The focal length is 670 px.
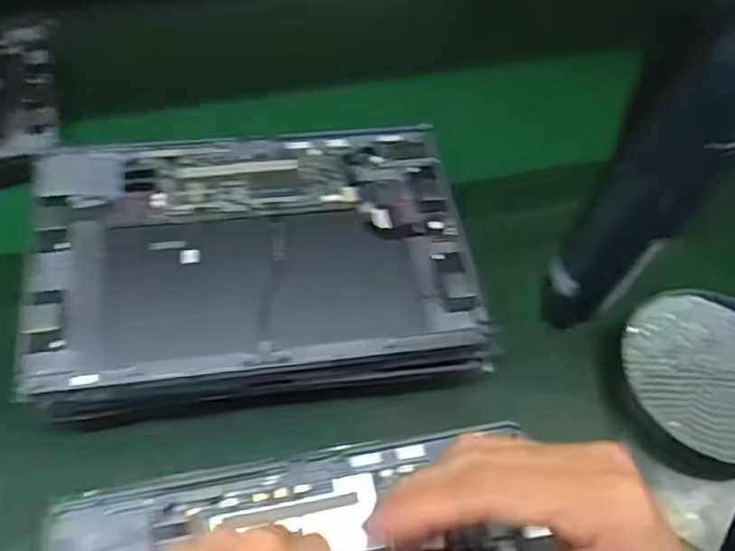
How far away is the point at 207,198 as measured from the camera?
41.3 cm

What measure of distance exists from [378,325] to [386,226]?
0.071 metres

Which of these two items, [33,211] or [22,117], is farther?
[22,117]

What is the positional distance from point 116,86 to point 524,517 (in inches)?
24.38

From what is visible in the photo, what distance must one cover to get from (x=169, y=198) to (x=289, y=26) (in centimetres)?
35.2

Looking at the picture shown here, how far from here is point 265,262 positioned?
15.53 inches

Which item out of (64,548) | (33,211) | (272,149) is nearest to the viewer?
(64,548)

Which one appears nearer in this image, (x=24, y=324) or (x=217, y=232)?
(x=24, y=324)

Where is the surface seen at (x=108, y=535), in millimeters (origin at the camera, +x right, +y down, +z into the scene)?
(-130, 130, 329)

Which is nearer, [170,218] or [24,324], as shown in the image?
[24,324]

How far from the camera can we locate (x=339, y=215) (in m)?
0.421

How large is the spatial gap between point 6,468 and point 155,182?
0.613 feet

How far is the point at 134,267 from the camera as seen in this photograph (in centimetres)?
38.3

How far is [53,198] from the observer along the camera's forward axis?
0.396 metres

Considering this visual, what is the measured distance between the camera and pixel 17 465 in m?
0.370

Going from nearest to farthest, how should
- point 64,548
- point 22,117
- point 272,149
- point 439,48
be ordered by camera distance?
point 64,548 → point 272,149 → point 22,117 → point 439,48

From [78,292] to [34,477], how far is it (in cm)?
10.8

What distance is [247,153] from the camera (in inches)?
17.09

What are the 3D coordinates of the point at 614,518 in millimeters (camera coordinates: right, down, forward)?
(84, 84, 235)

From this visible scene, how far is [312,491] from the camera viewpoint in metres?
0.354

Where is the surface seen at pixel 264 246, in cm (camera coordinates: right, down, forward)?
(-6.2, -1.8, 40.0)

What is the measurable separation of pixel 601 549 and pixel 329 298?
201 mm

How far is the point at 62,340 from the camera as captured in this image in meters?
0.352
